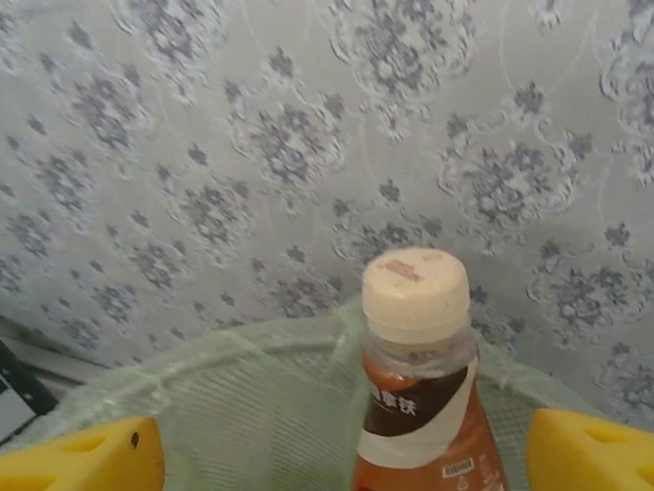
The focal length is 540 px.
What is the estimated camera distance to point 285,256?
1.154 feet

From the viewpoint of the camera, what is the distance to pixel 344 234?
32.2 centimetres

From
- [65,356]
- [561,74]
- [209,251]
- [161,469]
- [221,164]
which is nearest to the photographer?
[161,469]

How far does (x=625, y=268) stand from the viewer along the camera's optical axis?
27.3 centimetres

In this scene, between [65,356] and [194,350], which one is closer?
[194,350]

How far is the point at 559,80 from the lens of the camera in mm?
221

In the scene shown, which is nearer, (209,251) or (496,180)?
(496,180)

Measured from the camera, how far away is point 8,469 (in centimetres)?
7.3

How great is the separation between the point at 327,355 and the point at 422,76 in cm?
13.0

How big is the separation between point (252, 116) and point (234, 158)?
0.034m

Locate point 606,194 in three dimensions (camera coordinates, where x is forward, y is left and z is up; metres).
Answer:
(0.248, -0.132, 0.024)

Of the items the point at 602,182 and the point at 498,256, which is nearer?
the point at 602,182

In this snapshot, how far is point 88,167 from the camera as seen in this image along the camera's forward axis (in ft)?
1.165

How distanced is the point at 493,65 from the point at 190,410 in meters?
0.188

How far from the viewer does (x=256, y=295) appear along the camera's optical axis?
39.1cm

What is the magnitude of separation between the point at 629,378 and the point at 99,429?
33.2cm

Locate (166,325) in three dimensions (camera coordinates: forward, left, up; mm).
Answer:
(460, 136, -68)

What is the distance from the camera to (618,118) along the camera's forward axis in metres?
0.224

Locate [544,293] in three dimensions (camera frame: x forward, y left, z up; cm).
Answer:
(30.2, -12.4, -2.7)

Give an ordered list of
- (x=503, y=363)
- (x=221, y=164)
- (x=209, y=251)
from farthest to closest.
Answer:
(x=209, y=251) > (x=221, y=164) > (x=503, y=363)

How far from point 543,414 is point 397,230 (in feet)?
0.728

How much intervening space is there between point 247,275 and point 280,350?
0.587 feet

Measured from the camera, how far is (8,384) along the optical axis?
47.6 centimetres
